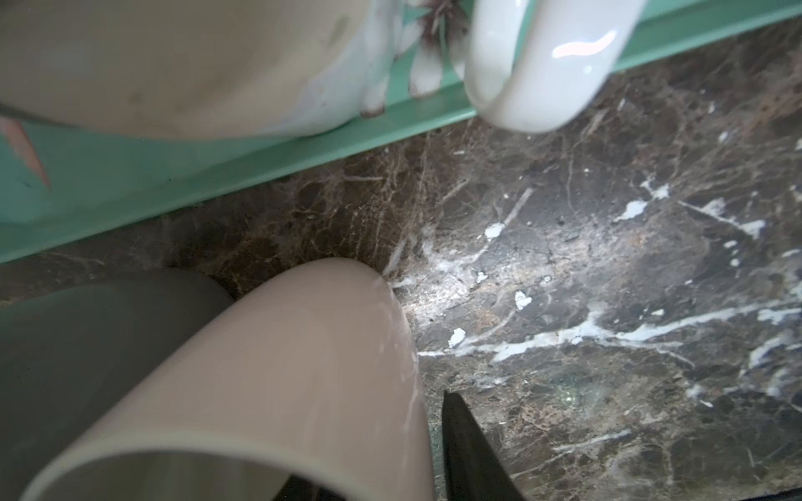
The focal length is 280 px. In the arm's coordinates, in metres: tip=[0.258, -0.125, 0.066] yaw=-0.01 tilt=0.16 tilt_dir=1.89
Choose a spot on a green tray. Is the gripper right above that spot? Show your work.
Green tray: at (130, 173)
Where the gripper would land: (400, 315)
Gap right in the image: about -0.122 m
Gap up in the image: about 0.069 m
Image right, in the arm's axes = (cos(yaw), sin(yaw)) = (cos(-0.01), sin(-0.01)) = (1.000, -0.010)
Image up, in the arm's axes = (-sin(yaw), cos(yaw)) = (0.010, 1.000)
Move = gap right * image right + gap up * image up = -0.122 * (1.000, -0.010) + 0.069 * (0.010, 1.000) = (-0.121, 0.070) m
Goal = tip + move = (0.258, -0.125) + (-0.121, 0.070) = (0.137, -0.055) m
Distance to move = sqrt((-0.121)^2 + 0.070^2) = 0.140 m
Lined up (within 0.02 m)? 0.140 >= 0.02, so no
